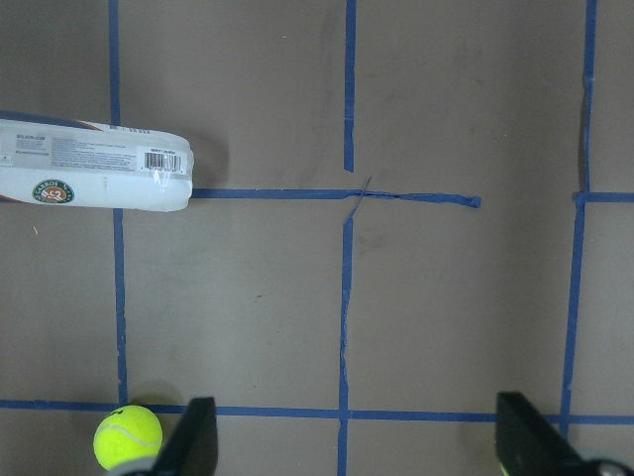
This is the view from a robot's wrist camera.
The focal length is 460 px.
| distance from camera to the surface at (615, 369) | 48.2 cm. |
| camera-to-surface at (139, 318) distance | 49.6 cm. |
| the surface at (559, 66) camera distance | 45.2 cm. |
